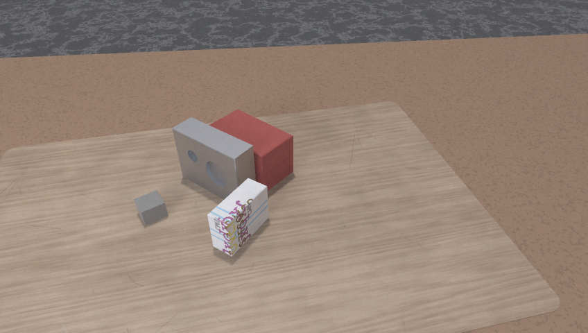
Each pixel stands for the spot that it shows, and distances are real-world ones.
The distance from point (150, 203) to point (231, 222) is 0.097 m.
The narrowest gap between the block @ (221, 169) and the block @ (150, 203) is 0.041 m.
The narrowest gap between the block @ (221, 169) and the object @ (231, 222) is 0.009 m.
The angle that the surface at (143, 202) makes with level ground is 0°.
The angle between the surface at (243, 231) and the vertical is 0°.
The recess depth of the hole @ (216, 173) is 0.004 m.
